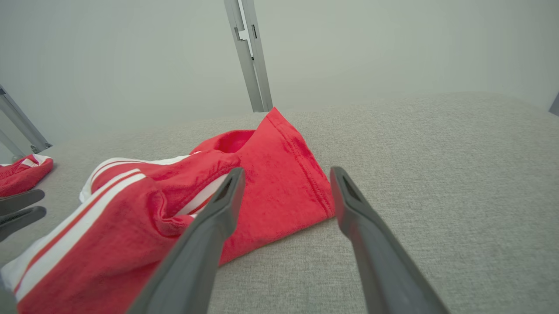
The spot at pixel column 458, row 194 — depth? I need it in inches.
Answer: 7.6
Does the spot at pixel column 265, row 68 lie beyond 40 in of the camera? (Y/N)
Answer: N.
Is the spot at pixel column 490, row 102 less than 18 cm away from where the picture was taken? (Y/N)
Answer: N.
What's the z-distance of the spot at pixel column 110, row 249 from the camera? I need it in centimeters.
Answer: 12.6
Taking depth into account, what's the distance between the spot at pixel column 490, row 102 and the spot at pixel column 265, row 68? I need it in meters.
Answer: 0.539
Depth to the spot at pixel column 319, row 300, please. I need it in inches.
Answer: 5.8
